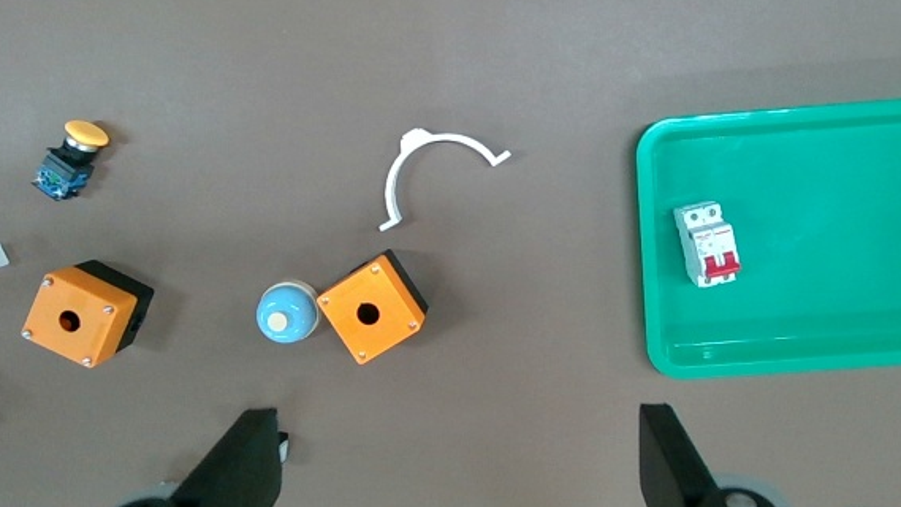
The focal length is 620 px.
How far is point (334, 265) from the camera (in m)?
0.643
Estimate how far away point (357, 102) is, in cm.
61.9
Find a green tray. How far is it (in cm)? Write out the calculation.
Pixel: (852, 203)
Endpoints: (807, 106), (825, 367)
Span in the image = √((825 − 807)² + (367 − 106)²) = 262 px
Physical span ≈ 26.4 cm
Depth = focal length × physical span ÷ span in the image = 620 × 26.4 ÷ 262 = 62.5 cm
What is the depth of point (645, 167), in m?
0.597
